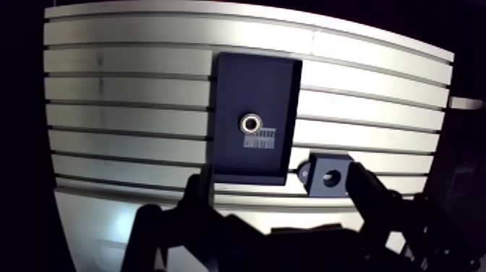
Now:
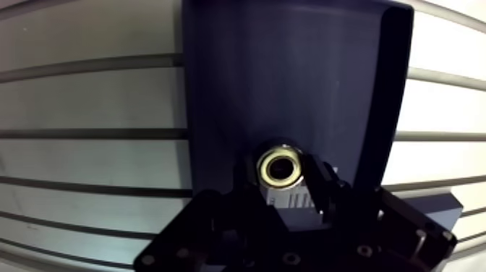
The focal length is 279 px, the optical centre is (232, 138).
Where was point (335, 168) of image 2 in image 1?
[274, 128]
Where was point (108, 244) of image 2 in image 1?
[157, 171]
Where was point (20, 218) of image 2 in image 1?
[99, 157]
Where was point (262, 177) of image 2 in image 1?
[242, 127]
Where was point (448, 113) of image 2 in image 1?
[334, 108]
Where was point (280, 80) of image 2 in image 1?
[249, 89]
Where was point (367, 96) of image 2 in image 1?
[286, 97]
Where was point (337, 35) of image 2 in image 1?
[273, 72]
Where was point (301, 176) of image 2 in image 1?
[257, 129]
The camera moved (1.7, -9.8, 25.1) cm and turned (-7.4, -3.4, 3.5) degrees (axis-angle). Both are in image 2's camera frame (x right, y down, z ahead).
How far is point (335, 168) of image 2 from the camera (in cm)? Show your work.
Match in image 1: (274, 128)
Lens distortion: too large to triangulate
Depth by eye ≈ 18.9 cm
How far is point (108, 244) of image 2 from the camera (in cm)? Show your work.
Match in image 1: (157, 171)
Lens distortion: too large to triangulate
Depth by eye ≈ 23.4 cm
